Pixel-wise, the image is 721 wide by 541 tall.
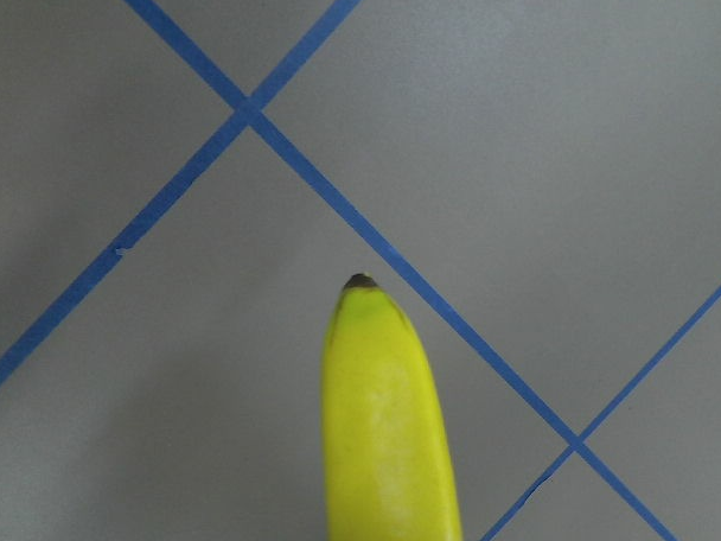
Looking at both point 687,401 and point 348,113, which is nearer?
point 348,113

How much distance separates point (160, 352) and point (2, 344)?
0.082 metres

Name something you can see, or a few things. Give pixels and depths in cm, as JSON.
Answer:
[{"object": "banana", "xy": [389, 441], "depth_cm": 14.2}]

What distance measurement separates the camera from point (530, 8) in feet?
1.123

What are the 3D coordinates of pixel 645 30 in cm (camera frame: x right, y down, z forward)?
(19.3, -16.3, 37.6)

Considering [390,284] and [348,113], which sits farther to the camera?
[390,284]

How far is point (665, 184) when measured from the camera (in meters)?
0.427

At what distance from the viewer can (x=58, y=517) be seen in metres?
0.341

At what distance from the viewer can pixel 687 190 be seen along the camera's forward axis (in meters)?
0.437

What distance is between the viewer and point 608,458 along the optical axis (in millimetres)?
511

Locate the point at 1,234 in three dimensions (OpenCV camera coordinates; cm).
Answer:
(-18.5, -1.9, 28.1)

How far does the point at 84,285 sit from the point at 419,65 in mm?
230

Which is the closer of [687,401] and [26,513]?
[26,513]

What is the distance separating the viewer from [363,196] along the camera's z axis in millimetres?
343

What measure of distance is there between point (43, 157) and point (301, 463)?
256 mm

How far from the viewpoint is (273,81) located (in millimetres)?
303

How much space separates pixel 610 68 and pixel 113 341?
1.196 feet

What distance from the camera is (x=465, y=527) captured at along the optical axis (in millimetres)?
473
